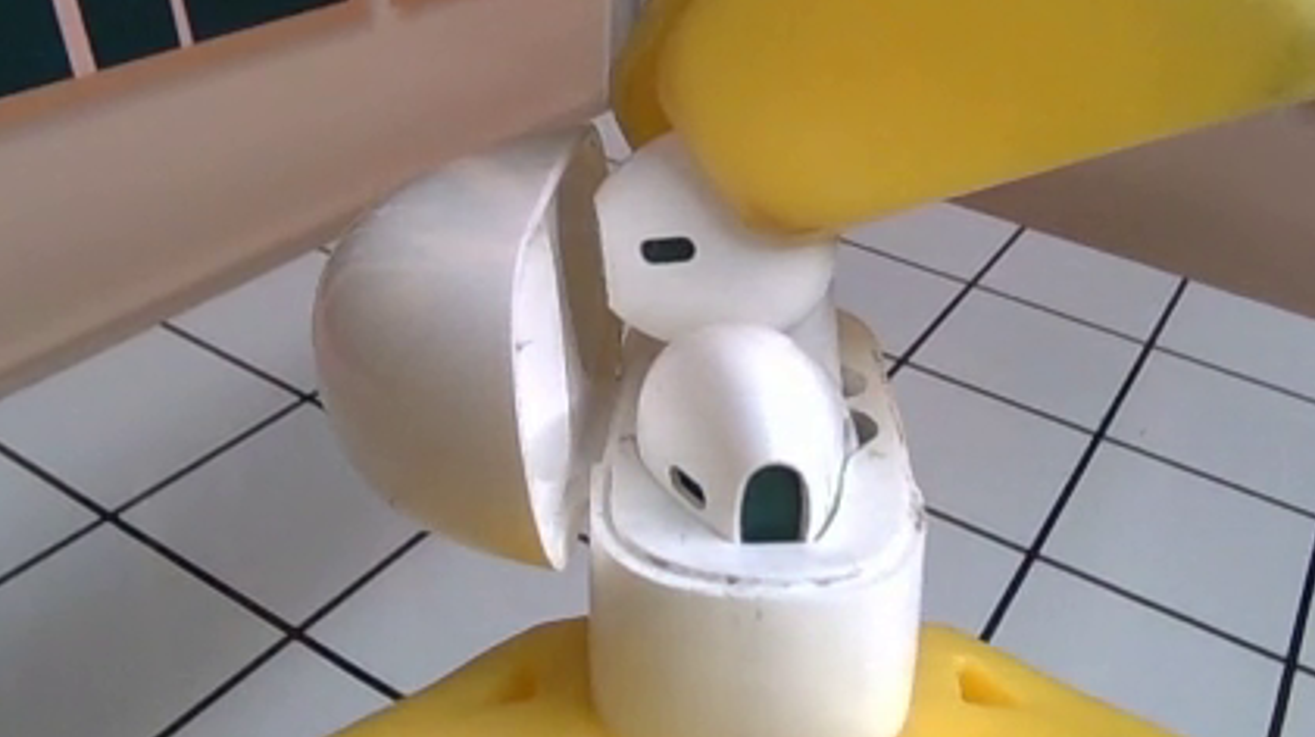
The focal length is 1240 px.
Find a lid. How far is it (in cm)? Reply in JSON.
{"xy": [460, 323], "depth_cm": 6.7}
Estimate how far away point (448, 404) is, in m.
0.067
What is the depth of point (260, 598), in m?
0.439
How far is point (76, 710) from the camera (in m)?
0.389
